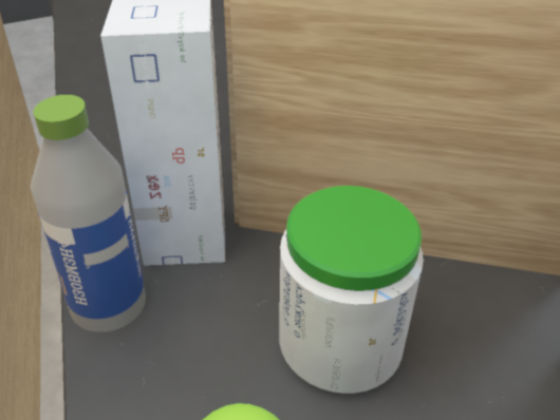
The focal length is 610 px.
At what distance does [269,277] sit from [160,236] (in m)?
0.093

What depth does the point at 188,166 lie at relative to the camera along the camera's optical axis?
0.433 metres

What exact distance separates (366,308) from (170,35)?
19.9 centimetres

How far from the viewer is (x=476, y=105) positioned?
16.31 inches

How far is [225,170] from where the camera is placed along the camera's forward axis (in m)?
0.593

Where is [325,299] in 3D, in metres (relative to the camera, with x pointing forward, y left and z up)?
(0.352, -0.026, -0.050)

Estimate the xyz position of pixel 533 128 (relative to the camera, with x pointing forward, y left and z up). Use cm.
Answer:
(41.8, -16.8, 5.5)

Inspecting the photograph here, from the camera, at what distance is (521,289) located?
485 millimetres

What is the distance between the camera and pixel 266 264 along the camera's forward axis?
50.0 cm

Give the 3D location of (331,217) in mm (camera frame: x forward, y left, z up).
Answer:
(373, -31, -5)

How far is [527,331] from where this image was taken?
1.494ft

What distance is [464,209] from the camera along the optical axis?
0.473 metres

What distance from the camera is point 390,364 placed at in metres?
0.404

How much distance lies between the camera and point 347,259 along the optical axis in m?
0.347
